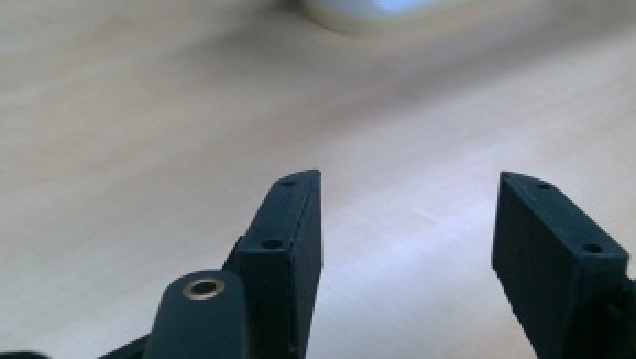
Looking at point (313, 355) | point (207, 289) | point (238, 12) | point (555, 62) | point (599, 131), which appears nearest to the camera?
point (207, 289)

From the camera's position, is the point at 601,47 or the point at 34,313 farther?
the point at 601,47

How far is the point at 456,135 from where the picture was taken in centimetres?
19.0

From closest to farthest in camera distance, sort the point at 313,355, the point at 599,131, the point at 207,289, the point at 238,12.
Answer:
the point at 207,289 < the point at 313,355 < the point at 599,131 < the point at 238,12

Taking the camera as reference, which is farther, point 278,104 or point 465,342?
point 278,104

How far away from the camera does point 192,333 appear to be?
61 mm

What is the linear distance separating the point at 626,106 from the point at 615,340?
0.175m

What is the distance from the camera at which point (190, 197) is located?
17.1 cm

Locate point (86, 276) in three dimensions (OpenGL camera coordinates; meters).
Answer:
(-0.070, -0.030, -0.152)

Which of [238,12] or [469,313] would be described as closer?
[469,313]

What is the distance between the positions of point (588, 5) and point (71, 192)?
0.272 metres

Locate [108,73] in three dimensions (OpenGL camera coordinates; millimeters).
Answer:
(-89, 45, -215)

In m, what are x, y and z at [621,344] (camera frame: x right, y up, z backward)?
(0.044, -0.024, -0.064)

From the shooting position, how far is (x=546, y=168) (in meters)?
0.178

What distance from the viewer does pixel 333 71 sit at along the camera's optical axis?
0.216 meters

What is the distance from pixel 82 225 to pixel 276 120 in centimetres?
7.9

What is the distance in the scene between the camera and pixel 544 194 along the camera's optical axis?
0.283 feet

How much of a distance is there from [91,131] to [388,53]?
0.131 metres

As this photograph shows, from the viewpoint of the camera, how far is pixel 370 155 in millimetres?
183

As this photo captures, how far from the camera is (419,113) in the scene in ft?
0.650

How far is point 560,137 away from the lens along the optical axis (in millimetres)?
189

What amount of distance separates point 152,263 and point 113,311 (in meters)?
0.018

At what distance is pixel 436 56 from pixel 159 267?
0.154m
